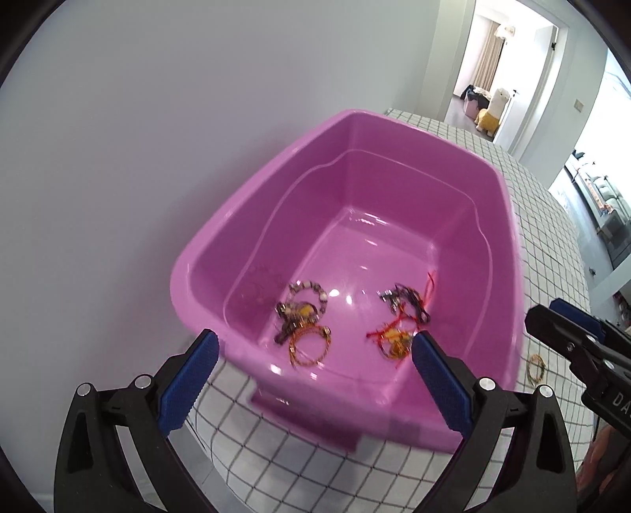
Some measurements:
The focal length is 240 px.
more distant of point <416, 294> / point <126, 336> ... point <416, 294>
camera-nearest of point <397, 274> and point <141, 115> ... point <141, 115>
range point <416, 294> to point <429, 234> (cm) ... 12
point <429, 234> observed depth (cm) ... 39
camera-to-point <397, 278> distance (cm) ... 36
